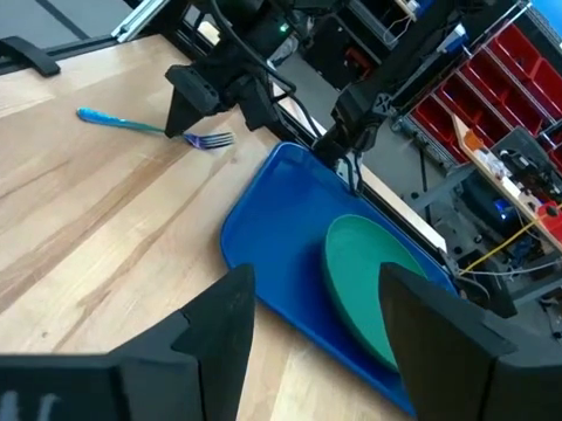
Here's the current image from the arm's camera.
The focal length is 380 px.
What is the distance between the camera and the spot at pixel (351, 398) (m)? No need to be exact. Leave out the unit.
0.41
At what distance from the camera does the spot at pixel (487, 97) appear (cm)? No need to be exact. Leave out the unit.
358
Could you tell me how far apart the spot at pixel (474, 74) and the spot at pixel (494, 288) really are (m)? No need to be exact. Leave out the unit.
2.00
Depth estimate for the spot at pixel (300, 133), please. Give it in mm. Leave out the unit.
694
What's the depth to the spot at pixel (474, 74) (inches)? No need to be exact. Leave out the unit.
139
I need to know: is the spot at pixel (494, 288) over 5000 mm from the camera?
No
